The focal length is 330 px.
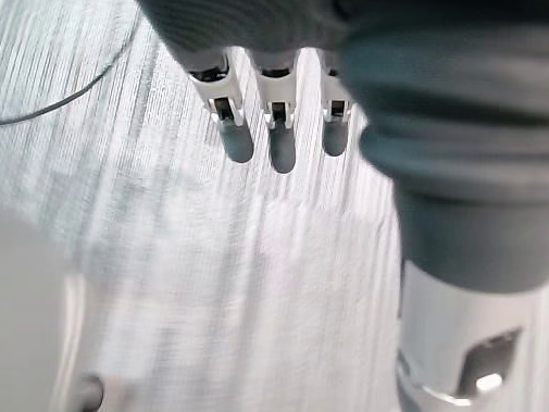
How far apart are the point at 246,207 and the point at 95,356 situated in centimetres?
30.5

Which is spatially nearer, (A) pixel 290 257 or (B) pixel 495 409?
(A) pixel 290 257

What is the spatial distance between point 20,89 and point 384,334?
0.744 metres

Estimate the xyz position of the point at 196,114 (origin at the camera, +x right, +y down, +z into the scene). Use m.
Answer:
(-0.129, -0.152, 0.558)

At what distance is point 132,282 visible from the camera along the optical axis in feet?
1.620

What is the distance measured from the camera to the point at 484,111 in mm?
45

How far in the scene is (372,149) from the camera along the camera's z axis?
60mm

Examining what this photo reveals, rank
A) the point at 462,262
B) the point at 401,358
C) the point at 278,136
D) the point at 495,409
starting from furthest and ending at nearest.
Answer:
1. the point at 495,409
2. the point at 278,136
3. the point at 401,358
4. the point at 462,262

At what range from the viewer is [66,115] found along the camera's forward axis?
1.595 ft

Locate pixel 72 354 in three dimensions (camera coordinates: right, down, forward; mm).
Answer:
(-270, 200, 454)

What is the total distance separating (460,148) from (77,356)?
545mm

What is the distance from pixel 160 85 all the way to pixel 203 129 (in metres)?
0.093

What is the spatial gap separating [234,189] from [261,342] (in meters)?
0.270

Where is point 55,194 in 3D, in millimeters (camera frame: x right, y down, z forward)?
(-298, -16, 471)

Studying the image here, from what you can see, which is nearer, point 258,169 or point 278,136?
point 278,136

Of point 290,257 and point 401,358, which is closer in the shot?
point 401,358

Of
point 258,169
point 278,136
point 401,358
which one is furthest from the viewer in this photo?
point 258,169

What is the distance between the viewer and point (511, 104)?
0.044 meters

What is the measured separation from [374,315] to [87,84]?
25.57 inches

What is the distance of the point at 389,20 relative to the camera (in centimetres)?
4.5

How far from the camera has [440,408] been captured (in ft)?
0.226

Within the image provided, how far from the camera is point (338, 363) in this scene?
617mm

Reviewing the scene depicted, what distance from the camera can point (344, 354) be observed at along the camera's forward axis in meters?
0.623
